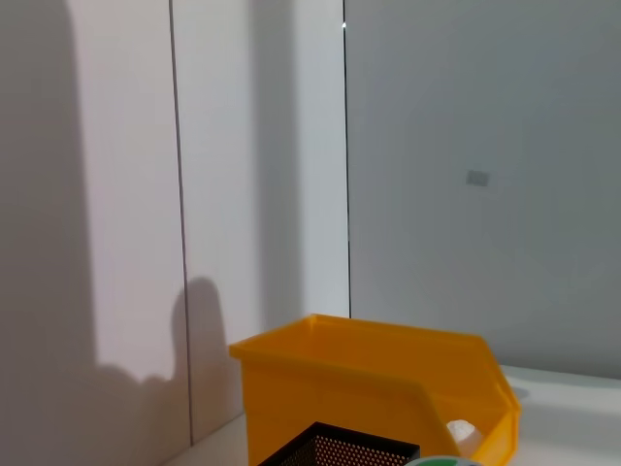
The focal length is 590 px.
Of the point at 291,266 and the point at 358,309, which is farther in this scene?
the point at 358,309

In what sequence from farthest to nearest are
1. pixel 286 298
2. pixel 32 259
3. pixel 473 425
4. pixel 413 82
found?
pixel 413 82 > pixel 286 298 > pixel 473 425 > pixel 32 259

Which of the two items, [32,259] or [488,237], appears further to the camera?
[488,237]

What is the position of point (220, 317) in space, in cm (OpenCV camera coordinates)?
(-9.0, 9.0, 63.8)

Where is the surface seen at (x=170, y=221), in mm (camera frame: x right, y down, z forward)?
(-126, -13, 560)

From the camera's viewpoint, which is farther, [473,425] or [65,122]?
[473,425]

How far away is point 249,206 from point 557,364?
496 mm

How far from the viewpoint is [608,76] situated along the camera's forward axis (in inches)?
30.22

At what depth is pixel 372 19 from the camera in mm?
886

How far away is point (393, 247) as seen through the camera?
0.916m

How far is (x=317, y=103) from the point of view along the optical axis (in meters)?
0.832

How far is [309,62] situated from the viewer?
80.5 cm

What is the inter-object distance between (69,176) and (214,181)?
185 millimetres

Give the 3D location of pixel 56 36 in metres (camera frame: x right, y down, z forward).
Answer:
(-0.184, -0.148, 0.445)

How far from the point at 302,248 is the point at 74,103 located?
405mm

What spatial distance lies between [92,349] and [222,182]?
0.228 metres

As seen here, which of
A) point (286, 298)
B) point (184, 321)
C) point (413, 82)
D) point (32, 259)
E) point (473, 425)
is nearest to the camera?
point (32, 259)

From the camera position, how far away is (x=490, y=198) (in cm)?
84.9

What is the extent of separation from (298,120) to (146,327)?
14.50 inches

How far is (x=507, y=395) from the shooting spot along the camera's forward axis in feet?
1.728

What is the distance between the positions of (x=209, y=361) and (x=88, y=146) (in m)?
0.263

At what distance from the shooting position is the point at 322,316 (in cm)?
62.3

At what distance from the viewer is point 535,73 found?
2.636ft
